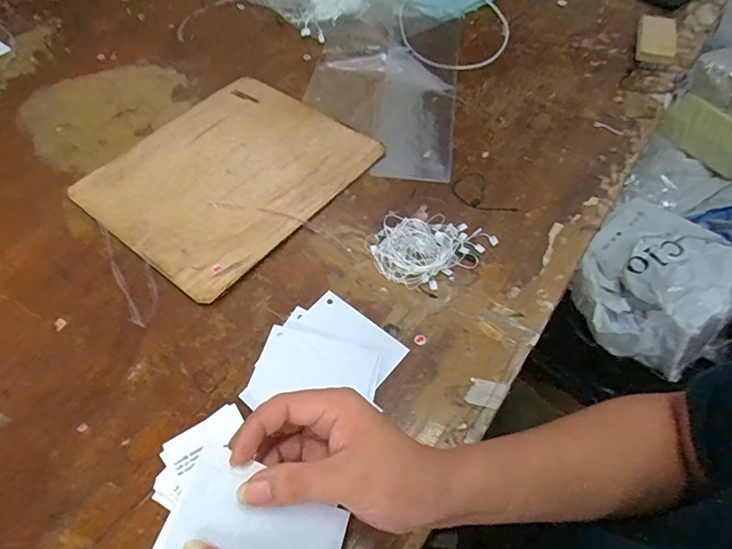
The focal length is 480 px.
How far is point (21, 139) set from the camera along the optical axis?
0.598 meters

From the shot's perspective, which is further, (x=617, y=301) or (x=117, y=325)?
(x=617, y=301)

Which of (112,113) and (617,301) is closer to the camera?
(112,113)

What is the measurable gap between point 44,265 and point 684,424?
0.597m

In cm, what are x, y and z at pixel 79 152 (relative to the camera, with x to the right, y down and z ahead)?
(-35.6, -15.2, 58.7)

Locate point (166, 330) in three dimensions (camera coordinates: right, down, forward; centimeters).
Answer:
(-18.8, 5.3, 44.6)

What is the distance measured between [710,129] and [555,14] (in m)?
0.543

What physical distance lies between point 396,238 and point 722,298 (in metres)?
0.622

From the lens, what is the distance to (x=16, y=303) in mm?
468

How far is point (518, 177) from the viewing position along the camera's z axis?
21.79 inches

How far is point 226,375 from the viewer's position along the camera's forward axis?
1.382 feet

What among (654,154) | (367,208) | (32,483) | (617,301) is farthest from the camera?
(654,154)

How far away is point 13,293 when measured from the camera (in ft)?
1.554

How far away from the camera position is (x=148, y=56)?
2.271 feet

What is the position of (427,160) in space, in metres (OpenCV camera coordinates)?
(0.074, -0.138, 0.581)

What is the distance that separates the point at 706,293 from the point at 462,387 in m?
0.599

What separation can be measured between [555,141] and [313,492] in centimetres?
50.8

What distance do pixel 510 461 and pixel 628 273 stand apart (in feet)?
2.185

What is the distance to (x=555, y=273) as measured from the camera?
480 mm

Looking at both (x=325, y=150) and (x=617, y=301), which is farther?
(x=617, y=301)

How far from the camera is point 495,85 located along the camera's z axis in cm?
66.0

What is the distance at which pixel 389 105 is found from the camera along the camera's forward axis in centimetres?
62.9

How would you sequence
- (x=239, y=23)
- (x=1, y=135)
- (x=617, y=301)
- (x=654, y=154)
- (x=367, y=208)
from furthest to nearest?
(x=654, y=154) → (x=617, y=301) → (x=239, y=23) → (x=1, y=135) → (x=367, y=208)
